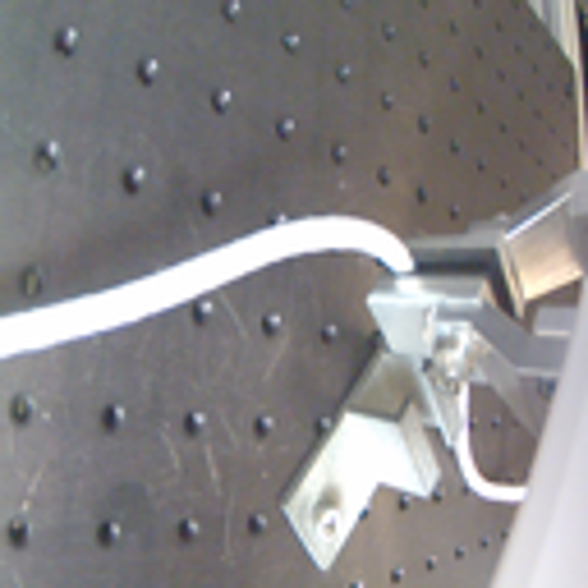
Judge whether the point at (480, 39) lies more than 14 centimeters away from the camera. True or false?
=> true
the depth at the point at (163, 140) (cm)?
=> 13.1
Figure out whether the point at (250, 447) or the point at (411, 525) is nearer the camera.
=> point at (250, 447)
